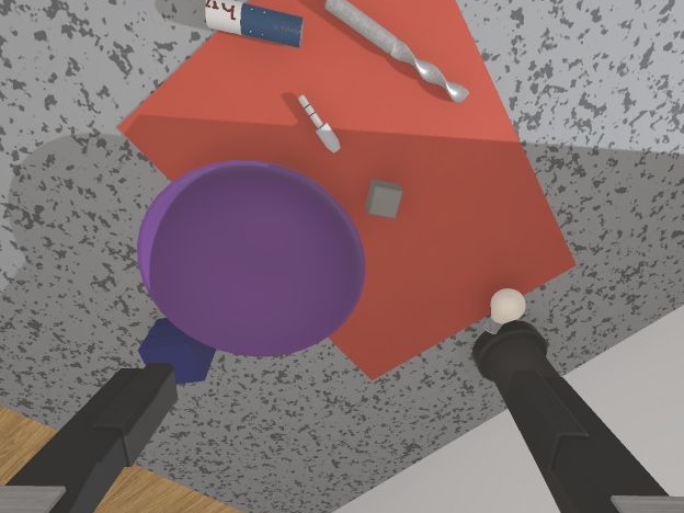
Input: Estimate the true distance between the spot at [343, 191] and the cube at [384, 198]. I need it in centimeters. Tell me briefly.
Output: Estimated: 4.5 centimetres.
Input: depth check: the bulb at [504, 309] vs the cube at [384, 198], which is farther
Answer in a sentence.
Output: The bulb is farther.
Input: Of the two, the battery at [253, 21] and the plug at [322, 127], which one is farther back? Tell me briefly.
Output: the plug
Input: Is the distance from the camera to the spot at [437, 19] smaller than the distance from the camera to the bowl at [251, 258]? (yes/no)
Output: Yes
